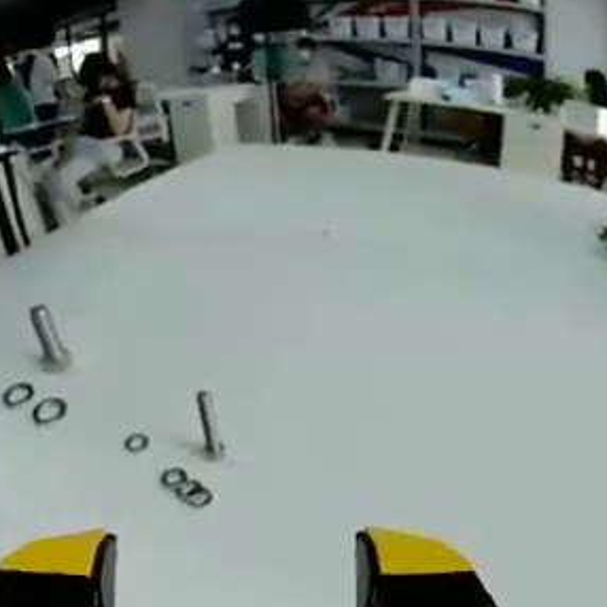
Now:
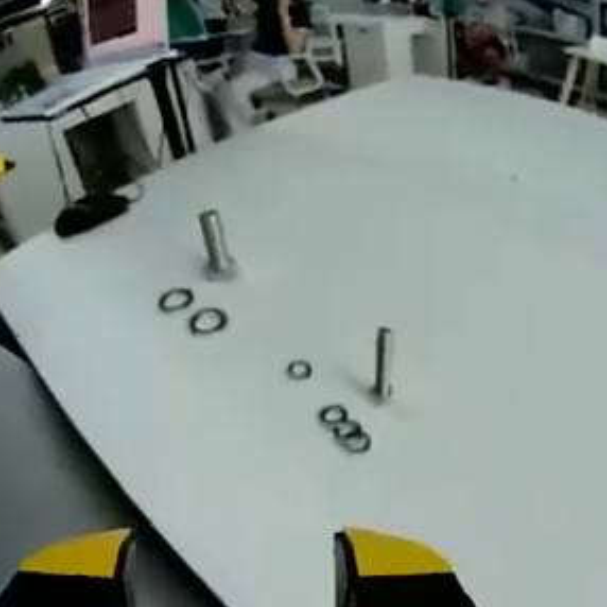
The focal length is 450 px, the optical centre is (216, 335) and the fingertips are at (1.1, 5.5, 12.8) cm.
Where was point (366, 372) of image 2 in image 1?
[196, 434]
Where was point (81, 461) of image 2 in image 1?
out of view
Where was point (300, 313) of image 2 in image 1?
[132, 388]
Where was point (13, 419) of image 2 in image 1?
out of view
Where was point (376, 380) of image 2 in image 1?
[207, 440]
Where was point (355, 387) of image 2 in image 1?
[189, 449]
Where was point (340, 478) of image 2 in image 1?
[188, 532]
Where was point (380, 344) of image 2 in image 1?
[202, 407]
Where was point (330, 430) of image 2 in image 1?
[172, 491]
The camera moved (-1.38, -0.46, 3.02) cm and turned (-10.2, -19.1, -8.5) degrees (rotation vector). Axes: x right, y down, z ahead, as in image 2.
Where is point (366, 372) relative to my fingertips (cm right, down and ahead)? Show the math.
Same point in image 1: (196, 434)
Lens distortion: too large to triangulate
Depth ≈ 30.9 cm
Right of the camera ≈ 10.7 cm
Down from the camera ≈ 2.7 cm
From the fingertips = (right, down, depth) - fingertips = (10.7, 2.7, 30.9) - (1.1, 5.5, 12.8) = (9.6, -2.8, 18.1) cm
Would closing now pinch that exact spot? no
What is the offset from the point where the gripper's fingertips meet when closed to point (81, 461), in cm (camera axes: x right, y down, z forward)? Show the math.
Same point in image 1: out of view, so can't triangulate
Depth ≈ 33.1 cm
Right of the camera ≈ -10.6 cm
Down from the camera ≈ 9.9 cm
From the fingertips = (right, down, depth) - fingertips = (-10.6, 9.9, 33.1) - (1.1, 5.5, 12.8) = (-11.7, 4.4, 20.3) cm
Would closing now pinch that exact spot? no
